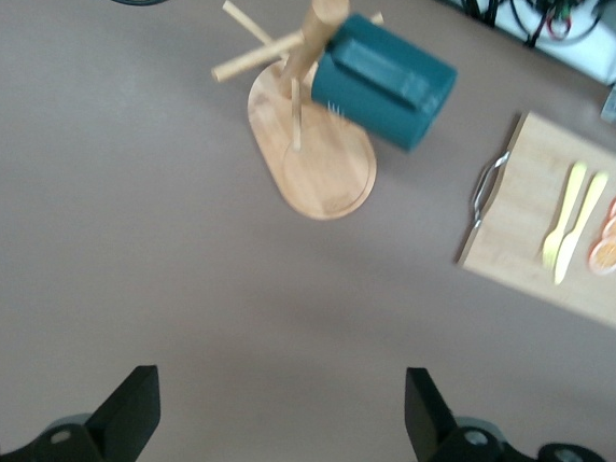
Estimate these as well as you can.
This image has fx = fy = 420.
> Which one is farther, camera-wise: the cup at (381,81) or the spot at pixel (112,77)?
The spot at pixel (112,77).
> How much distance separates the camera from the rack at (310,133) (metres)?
0.553 metres.
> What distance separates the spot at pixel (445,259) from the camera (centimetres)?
62.0 centimetres.
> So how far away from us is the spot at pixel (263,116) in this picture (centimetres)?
54.1 centimetres.
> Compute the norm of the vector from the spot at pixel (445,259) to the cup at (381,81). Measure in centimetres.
37.8 centimetres.
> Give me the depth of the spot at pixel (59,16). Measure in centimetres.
49.5 centimetres.
